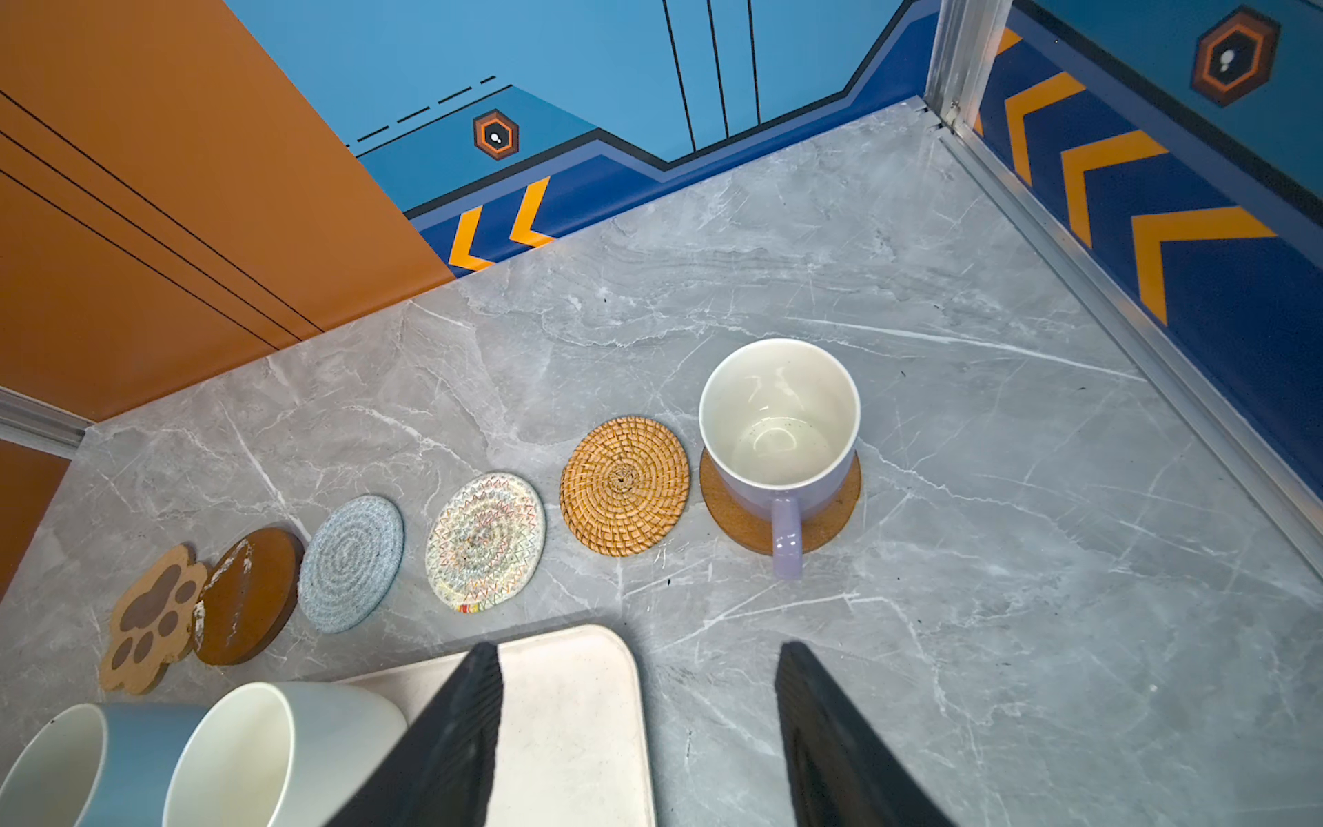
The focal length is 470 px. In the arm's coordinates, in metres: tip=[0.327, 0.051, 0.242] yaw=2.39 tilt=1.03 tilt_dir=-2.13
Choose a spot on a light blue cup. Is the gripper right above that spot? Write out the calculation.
Light blue cup: pixel (140, 739)
Where the gripper would land: (753, 682)
Gap right in the image ≈ -0.370 m
Gap up in the image ≈ -0.027 m
Image right, in the arm's axes = (cos(yaw), sin(yaw)) = (cos(2.39), sin(2.39)) = (-0.731, 0.683)
Image up, in the arm's axes = (-sin(yaw), cos(yaw)) = (-0.683, -0.731)
Move = gap right × image right + gap up × image up = -0.370 × (-0.731, 0.683) + (-0.027) × (-0.683, -0.731) = (0.289, -0.233) m
Target = tip + move = (0.327, 0.051) + (0.289, -0.233) = (0.616, -0.182) m
Distance to move = √(0.289² + (-0.233)²) = 0.371 m
Lined up (within 0.02 m)? 0.371 ≥ 0.02, so no
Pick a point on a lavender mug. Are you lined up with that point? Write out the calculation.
Lavender mug: pixel (778, 406)
Where the gripper would land: (753, 682)
Gap right in the image ≈ 0.040 m
Gap up in the image ≈ 0.152 m
Image right, in the arm's axes = (cos(yaw), sin(yaw)) = (cos(2.39), sin(2.39)) = (-0.731, 0.683)
Image up, in the arm's axes = (-sin(yaw), cos(yaw)) = (-0.683, -0.731)
Move = gap right × image right + gap up × image up = 0.040 × (-0.731, 0.683) + 0.152 × (-0.683, -0.731) = (-0.133, -0.084) m
Target = tip + move = (0.327, 0.051) + (-0.133, -0.084) = (0.194, -0.033) m
Distance to move = √((-0.133)² + (-0.084)²) = 0.157 m
Lined up (within 0.02 m)? 0.157 ≥ 0.02, so no
